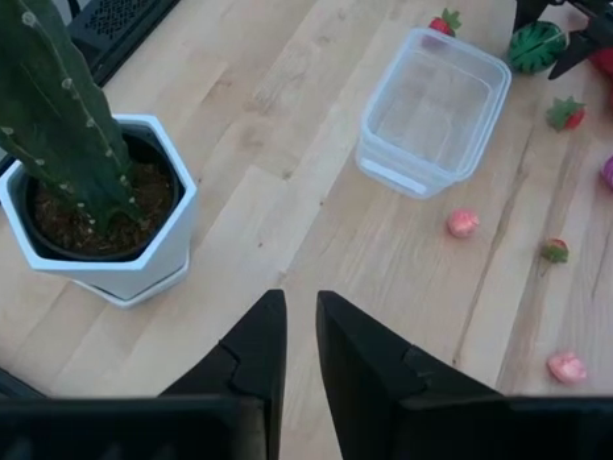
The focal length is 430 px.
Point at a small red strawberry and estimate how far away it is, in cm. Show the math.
Position in the image: (566, 115)
Edges: (552, 105), (579, 122)
Apparent size = sqrt((579 - 552)**2 + (122 - 105)**2) = 32 px
True size ~ 3.7 cm
Distance = focal length * true size / apparent size = 430 * 3.7 / 32 = 49.7 cm
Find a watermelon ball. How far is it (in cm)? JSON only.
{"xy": [539, 38], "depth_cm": 52.2}
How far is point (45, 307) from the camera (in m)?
0.413
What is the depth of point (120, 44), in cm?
51.7
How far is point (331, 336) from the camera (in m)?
0.089
